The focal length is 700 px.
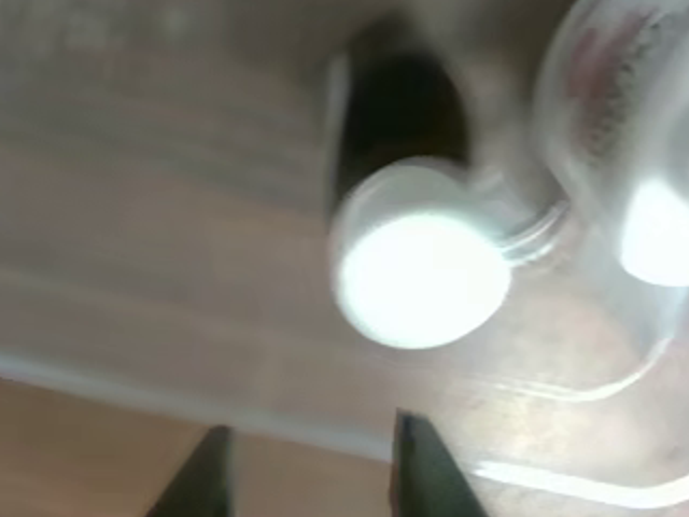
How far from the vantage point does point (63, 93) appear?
0.725 ft

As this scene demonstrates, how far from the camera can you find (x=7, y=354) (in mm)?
269

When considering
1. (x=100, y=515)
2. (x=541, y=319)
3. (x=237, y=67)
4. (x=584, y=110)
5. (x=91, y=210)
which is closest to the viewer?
(x=584, y=110)

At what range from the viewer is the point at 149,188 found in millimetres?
239

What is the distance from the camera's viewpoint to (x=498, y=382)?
0.930 ft

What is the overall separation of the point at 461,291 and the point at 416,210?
18 mm

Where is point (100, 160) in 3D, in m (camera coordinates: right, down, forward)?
(-0.084, -0.034, 0.233)

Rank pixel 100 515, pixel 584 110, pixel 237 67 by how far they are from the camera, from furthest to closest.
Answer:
pixel 100 515
pixel 237 67
pixel 584 110

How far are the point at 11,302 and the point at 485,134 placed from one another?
0.184 m

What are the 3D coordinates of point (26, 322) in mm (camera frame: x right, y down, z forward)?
(-123, 25, 263)

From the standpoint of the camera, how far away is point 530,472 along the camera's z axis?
1.002 ft

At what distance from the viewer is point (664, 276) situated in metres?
0.152

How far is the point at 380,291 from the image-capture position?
0.127 meters

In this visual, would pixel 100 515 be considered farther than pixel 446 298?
Yes

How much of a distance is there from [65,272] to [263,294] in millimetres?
74

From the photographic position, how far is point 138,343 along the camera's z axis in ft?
0.883

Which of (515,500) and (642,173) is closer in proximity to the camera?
(642,173)

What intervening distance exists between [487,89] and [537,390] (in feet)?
0.409

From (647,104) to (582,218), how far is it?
0.381 ft

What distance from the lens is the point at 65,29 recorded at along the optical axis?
211 mm

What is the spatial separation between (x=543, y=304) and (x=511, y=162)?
0.059 m

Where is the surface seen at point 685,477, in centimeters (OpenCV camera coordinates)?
(14.2, 9.1, 31.0)

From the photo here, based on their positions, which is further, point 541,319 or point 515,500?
point 515,500
